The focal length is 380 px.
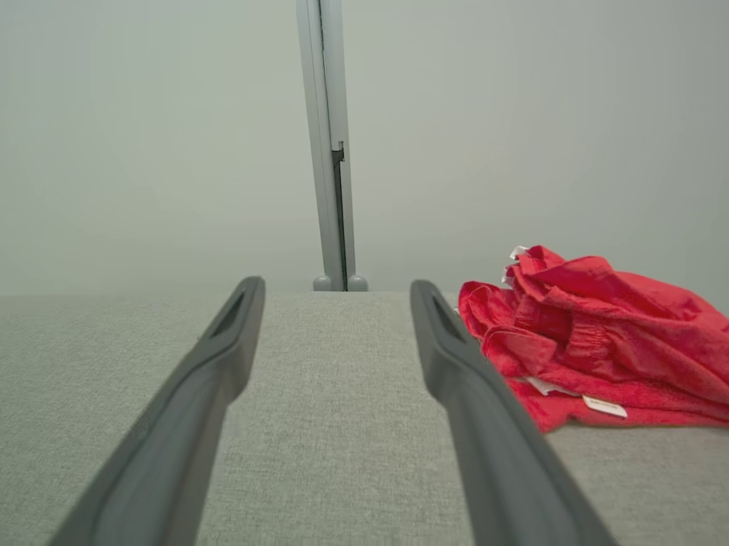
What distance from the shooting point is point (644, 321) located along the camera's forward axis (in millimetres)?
243

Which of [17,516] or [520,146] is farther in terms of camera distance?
[520,146]

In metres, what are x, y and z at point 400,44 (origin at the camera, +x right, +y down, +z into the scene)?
(0.055, -0.354, 0.571)

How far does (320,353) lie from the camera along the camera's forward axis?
331mm

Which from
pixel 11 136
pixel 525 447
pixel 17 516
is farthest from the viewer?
pixel 11 136

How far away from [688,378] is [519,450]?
259 mm

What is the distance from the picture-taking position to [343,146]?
2.116 feet

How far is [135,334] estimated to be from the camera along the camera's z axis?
0.374 meters

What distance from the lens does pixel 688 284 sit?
700mm

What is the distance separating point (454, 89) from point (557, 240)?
12.67 inches

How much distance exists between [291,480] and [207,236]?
0.620 metres

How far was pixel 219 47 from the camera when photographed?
0.588 metres

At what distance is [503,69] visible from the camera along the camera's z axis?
0.575 m

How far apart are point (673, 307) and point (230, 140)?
0.653 meters

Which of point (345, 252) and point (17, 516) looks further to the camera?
point (345, 252)

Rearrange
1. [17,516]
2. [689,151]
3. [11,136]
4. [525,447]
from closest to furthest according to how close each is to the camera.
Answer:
1. [525,447]
2. [17,516]
3. [689,151]
4. [11,136]

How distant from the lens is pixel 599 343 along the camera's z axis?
0.255 metres

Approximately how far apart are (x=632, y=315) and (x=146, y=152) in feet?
2.517

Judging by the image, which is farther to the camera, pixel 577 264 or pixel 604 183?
pixel 604 183

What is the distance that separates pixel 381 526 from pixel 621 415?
0.171 metres

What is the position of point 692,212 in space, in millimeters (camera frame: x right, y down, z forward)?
(556, -103, 644)

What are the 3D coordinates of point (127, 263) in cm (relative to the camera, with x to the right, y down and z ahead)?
(-51.9, -2.2, 78.4)

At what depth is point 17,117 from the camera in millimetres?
661
